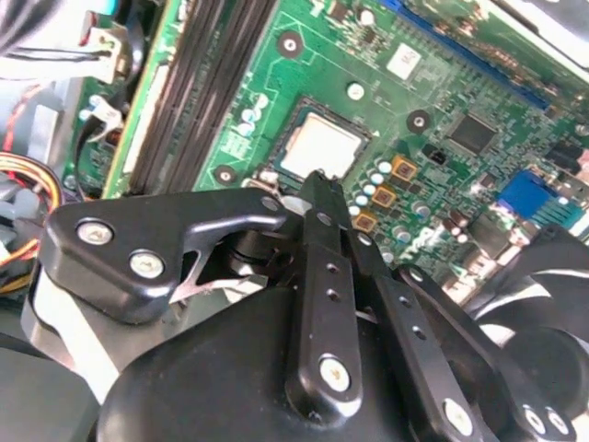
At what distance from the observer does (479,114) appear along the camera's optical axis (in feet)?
0.614

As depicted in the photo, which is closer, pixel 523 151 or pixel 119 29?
pixel 119 29

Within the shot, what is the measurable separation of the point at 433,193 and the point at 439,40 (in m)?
0.081

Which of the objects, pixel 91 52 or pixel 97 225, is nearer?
pixel 97 225

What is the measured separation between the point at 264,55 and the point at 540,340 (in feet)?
0.560

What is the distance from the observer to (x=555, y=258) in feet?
0.504

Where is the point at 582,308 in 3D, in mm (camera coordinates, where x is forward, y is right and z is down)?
(141, 113, 35)

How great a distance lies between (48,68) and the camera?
136mm

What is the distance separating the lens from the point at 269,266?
112 mm

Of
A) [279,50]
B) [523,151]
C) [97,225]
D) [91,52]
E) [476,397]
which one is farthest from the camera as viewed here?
[523,151]

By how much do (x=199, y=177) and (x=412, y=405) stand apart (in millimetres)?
163

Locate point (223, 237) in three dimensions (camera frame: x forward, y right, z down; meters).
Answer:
(0.109, -0.021, 0.006)

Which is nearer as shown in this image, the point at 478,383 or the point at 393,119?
the point at 478,383

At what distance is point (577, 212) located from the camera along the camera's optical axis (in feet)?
0.597

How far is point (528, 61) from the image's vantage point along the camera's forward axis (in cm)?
12.3

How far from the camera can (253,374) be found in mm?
63

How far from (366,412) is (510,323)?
5.18 inches

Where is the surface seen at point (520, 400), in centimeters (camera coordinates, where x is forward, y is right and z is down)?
(8.6, 5.4, 4.3)

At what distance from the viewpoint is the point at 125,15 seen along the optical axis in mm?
147

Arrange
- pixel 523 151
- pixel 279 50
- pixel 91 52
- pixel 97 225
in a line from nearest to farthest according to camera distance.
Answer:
pixel 97 225
pixel 91 52
pixel 279 50
pixel 523 151

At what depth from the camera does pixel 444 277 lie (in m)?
0.238

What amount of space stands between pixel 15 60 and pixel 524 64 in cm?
18.4

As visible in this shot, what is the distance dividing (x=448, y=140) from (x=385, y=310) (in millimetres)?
136
